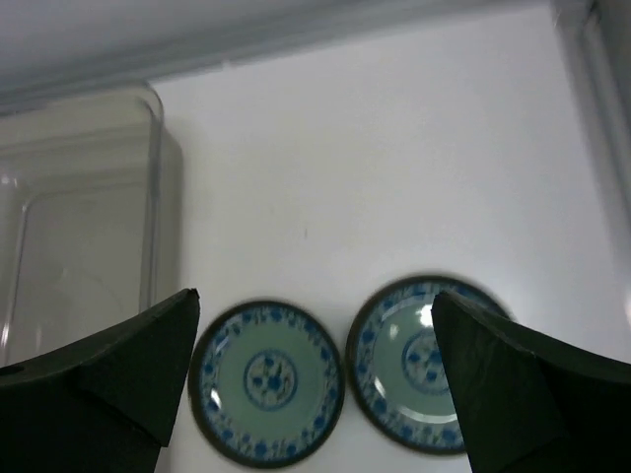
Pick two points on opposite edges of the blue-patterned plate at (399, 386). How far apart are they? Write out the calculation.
Real span ≈ 14.6 cm
Edge pixels: (391, 439), (442, 277)
Apparent span = √((442 - 391)² + (439 - 277)²) = 170 px
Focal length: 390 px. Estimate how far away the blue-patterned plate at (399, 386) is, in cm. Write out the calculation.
Distance from the camera = focal length · real span / apparent span = 390 · 14.6 / 170 = 33.5 cm
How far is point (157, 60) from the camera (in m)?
0.478
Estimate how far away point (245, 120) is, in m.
0.431
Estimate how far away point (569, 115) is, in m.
0.360
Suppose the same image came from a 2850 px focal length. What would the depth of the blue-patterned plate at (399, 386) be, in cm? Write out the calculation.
Distance from the camera = focal length · real span / apparent span = 2850 · 14.6 / 170 = 244.8 cm
